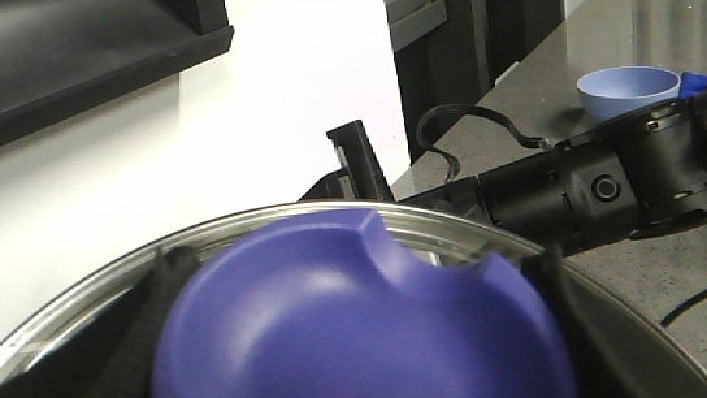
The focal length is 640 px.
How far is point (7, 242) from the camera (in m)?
0.468
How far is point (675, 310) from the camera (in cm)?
61.2
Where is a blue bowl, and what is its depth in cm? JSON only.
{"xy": [612, 91], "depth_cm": 103.6}
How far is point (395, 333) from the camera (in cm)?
8.9
